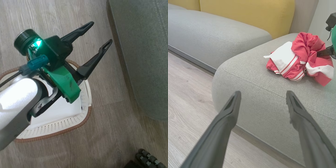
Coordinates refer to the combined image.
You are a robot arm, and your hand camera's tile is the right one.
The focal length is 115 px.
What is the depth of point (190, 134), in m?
0.53
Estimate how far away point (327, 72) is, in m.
0.33
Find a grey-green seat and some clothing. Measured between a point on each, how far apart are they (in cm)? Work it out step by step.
Grey-green seat: pixel (267, 88), depth ≈ 37.2 cm
Clothing: pixel (302, 60), depth ≈ 36.5 cm
Gap across the image ≈ 14.2 cm
Depth gap = 37.2 − 36.5 = 0.7 cm
Total distance = √(gap across the image² + depth gap²) = √(14.2² + 0.7²) = 14.2 cm
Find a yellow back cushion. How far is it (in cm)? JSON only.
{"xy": [248, 13], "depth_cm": 115.2}
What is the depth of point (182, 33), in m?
0.86
